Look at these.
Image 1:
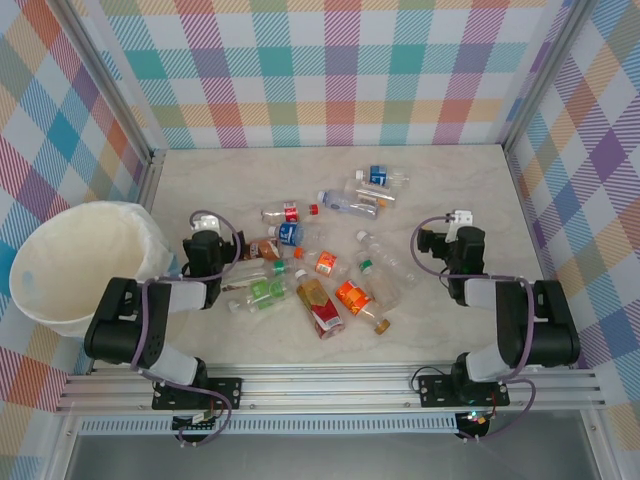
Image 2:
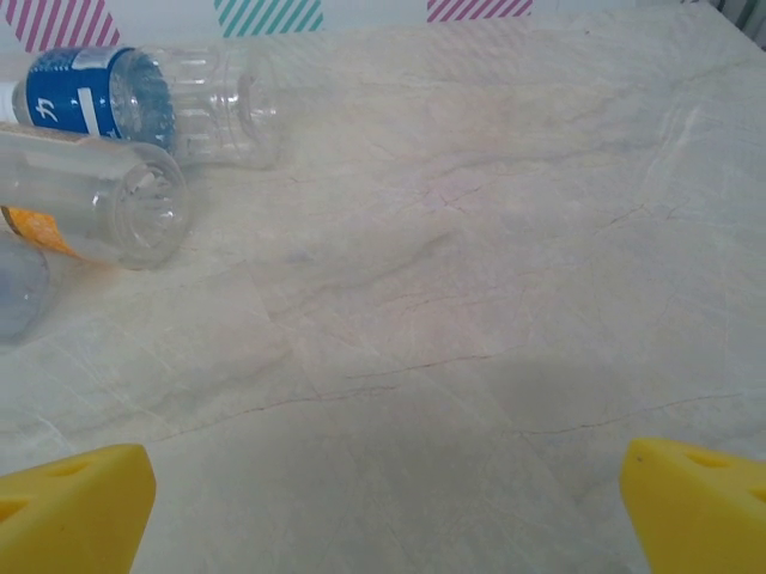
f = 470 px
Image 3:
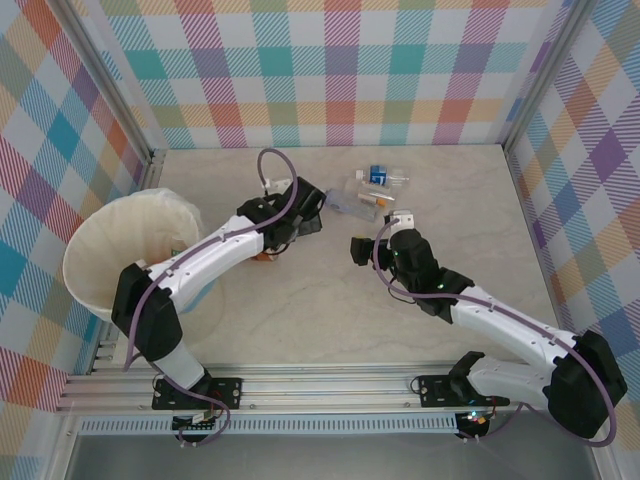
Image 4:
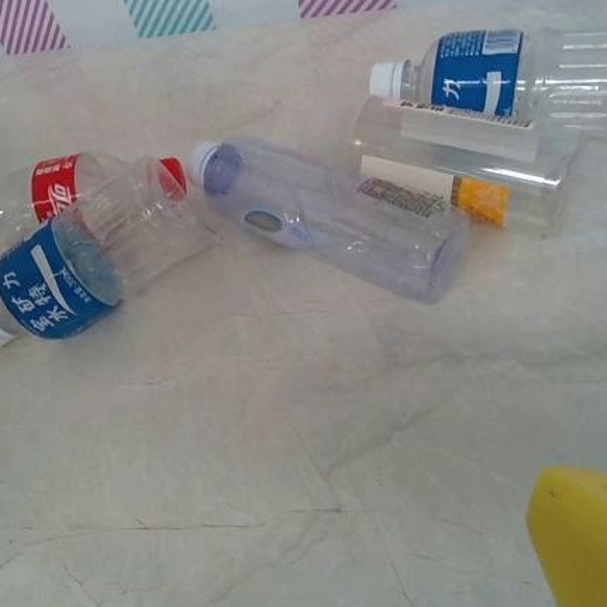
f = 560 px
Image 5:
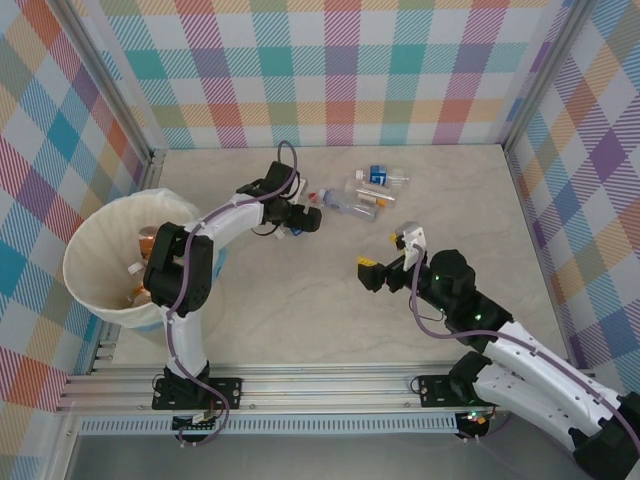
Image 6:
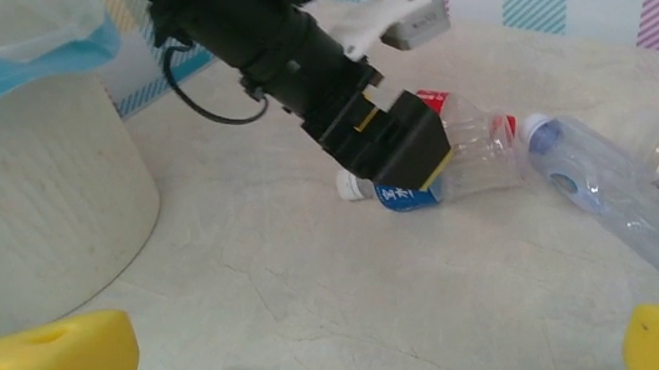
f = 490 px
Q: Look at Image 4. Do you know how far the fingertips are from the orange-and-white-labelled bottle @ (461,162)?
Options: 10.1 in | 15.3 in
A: 10.1 in
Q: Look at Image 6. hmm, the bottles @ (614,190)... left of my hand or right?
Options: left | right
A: right
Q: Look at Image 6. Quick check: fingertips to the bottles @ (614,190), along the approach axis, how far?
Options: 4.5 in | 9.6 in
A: 9.6 in
